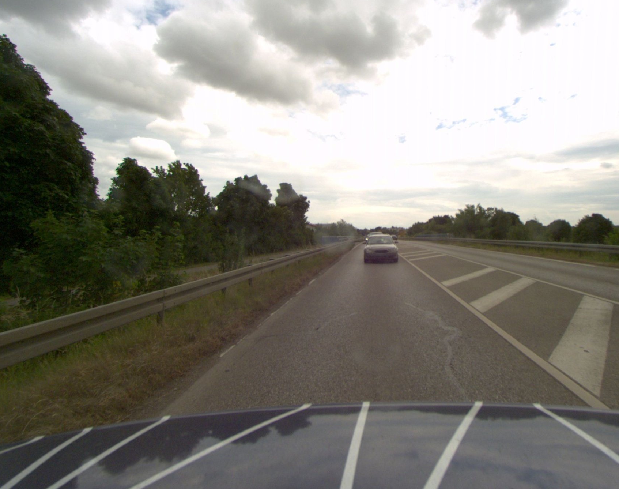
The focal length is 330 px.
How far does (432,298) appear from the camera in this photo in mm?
7770

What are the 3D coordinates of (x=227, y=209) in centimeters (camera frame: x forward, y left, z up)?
(3055, 679, 308)

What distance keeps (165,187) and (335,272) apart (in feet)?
51.3

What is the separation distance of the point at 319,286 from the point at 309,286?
0.32 metres

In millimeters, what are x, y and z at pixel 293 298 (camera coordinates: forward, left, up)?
(8658, 329, -1378)

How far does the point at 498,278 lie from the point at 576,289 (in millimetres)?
2406

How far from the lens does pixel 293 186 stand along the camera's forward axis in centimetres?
3967

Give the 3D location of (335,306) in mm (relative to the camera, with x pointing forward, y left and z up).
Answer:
(7593, -636, -1404)

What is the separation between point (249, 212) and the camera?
30097 mm

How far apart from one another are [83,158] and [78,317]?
5.84 metres

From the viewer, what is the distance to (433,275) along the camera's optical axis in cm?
1172

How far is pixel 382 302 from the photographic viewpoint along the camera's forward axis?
7.70 meters

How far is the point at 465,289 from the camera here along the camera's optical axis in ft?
28.1

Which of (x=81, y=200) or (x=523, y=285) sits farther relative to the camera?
(x=81, y=200)

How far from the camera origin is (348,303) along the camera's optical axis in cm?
778

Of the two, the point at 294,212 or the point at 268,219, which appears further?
the point at 294,212

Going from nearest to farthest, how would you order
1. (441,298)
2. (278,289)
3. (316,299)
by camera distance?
(441,298), (316,299), (278,289)

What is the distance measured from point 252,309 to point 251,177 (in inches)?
1033

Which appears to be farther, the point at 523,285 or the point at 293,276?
the point at 293,276

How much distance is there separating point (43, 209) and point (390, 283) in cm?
906

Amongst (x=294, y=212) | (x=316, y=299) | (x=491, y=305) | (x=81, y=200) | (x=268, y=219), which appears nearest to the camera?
(x=491, y=305)

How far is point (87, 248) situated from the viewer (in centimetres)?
711

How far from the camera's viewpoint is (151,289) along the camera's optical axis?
9.27 metres
